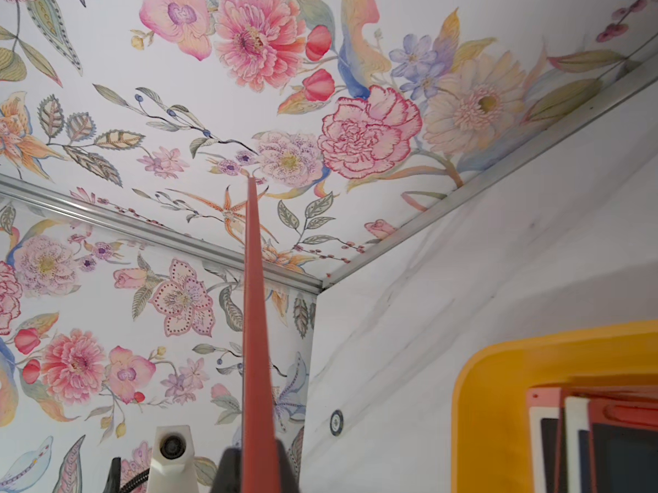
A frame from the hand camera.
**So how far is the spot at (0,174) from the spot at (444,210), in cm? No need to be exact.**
around 84 centimeters

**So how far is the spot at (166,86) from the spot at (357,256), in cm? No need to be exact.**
around 49 centimeters

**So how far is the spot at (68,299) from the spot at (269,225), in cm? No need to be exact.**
around 43 centimeters

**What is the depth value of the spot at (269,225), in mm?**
around 742 millimeters

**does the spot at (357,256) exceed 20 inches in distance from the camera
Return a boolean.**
true

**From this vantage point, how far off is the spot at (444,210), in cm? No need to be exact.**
around 62 centimeters

